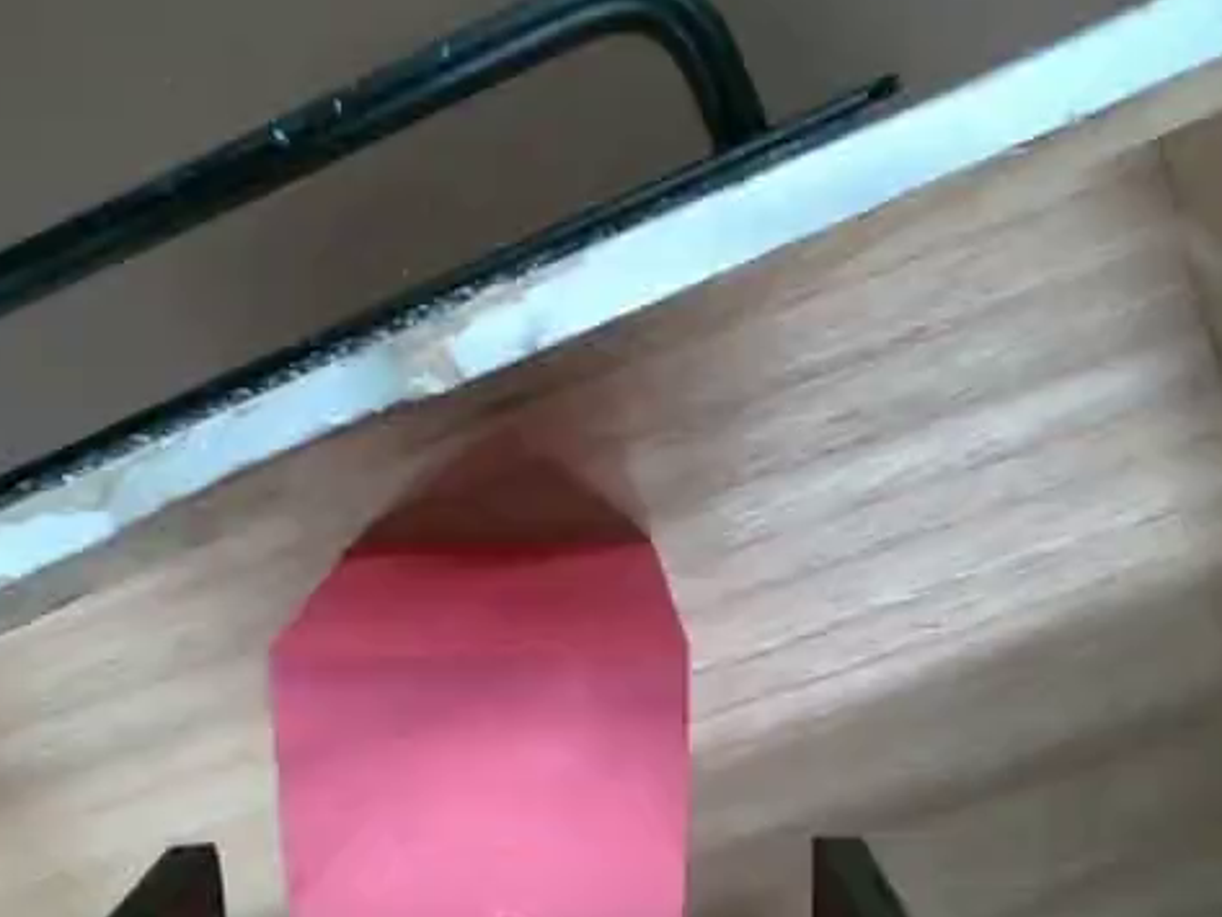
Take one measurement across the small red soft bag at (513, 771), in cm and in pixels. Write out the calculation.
Real span ~ 5.7 cm
Endpoints: (280, 771), (688, 771)
Span in pixels = 688 - 280 = 408 px
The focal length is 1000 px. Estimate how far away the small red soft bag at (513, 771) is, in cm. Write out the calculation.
Distance from the camera = focal length * real span / span in pixels = 1000 * 5.7 / 408 = 14.0 cm
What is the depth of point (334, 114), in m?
0.144
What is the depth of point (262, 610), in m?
0.199
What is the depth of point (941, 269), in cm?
18.4
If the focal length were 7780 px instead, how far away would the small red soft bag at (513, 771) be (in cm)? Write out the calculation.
Distance from the camera = focal length * real span / span in pixels = 7780 * 5.7 / 408 = 108.7 cm
